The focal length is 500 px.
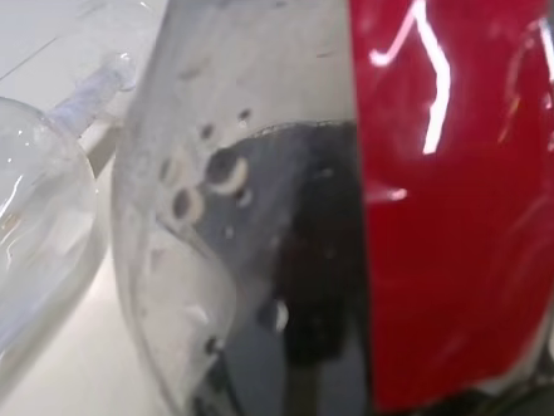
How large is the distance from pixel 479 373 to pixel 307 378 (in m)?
0.030

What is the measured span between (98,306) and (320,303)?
147 mm

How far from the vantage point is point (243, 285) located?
0.099m

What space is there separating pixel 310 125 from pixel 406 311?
0.171 feet

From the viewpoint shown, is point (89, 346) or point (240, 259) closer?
point (240, 259)

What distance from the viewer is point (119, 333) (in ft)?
0.640

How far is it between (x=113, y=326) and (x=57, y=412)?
39 mm

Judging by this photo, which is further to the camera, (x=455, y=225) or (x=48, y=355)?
(x=48, y=355)

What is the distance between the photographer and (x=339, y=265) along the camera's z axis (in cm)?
9.1

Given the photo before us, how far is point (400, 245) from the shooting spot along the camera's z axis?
92 mm

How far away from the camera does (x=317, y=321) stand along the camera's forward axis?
0.084m

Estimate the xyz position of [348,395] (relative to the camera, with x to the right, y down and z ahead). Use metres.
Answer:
(0.011, 0.030, 0.076)

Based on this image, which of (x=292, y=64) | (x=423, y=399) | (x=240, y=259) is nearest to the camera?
(x=423, y=399)

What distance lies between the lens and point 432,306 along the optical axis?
0.086 meters

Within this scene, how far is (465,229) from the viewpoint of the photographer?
0.099 m

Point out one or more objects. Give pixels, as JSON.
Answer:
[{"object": "dark drink", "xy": [293, 366]}, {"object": "clear bottle", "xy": [417, 253]}]

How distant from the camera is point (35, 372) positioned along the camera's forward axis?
7.17 inches

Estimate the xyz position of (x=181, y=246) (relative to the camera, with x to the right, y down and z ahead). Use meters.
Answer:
(-0.023, 0.010, 0.123)
